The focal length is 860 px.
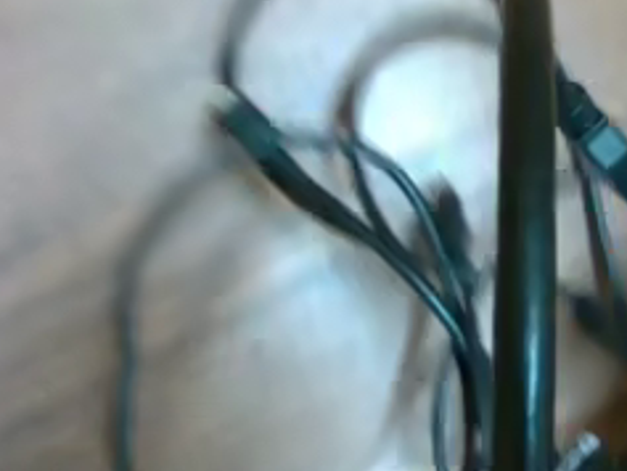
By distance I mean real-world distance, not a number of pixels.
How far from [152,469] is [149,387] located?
0.093 feet

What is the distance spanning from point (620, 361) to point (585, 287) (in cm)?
3.3

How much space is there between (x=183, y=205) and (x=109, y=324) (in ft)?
0.156

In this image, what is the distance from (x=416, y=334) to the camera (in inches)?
12.75

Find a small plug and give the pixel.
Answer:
(609, 152)

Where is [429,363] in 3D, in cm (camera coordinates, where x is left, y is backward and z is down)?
(-4.4, -32.3, 4.8)

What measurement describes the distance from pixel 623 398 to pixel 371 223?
0.122m

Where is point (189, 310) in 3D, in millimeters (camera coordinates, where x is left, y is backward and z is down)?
(41, -320, 27)

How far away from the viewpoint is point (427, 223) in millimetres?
325

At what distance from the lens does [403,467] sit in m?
0.320

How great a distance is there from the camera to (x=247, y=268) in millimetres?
322

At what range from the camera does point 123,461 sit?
0.315 meters

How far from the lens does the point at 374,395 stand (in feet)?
1.054

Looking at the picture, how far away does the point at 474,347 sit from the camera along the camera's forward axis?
1.056 ft

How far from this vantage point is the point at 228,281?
321mm
